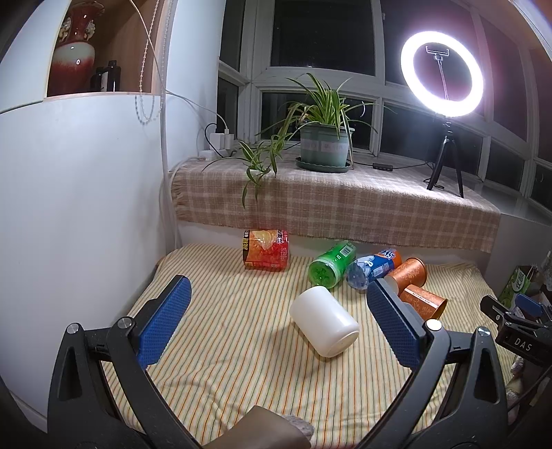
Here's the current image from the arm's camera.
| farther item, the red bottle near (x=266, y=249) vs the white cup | red bottle |
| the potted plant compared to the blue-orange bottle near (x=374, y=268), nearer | blue-orange bottle |
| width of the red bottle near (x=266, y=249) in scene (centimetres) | 9.6 |
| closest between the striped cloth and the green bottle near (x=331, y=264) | striped cloth |
